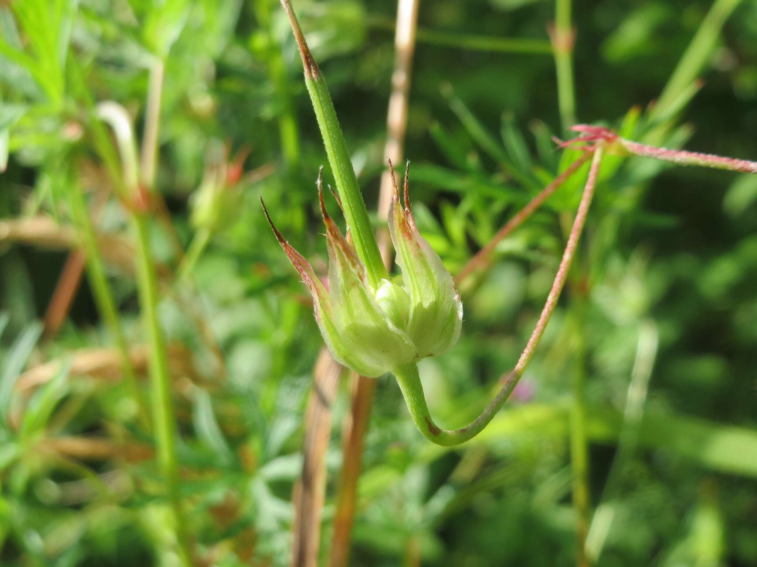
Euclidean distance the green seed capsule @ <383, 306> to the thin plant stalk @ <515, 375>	0.9 cm
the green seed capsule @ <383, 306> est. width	0.9 cm
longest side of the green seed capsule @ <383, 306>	1.4 cm
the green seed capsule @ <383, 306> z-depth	6.7 cm
